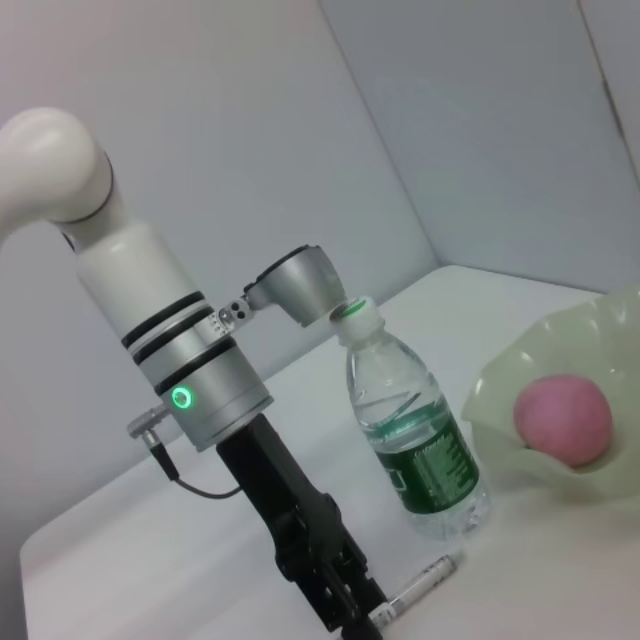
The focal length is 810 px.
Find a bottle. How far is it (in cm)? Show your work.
Pixel: (402, 410)
Opposite edges: (347, 301), (463, 533)
Size in the image = √((463 − 347)² + (533 − 301)²) = 259 px
Real size ≈ 17.9 cm
Depth = focal length × real size / size in the image = 810 × 17.9 / 259 = 56.0 cm
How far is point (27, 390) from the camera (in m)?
0.866
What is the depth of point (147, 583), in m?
0.686
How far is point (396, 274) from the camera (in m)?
1.015
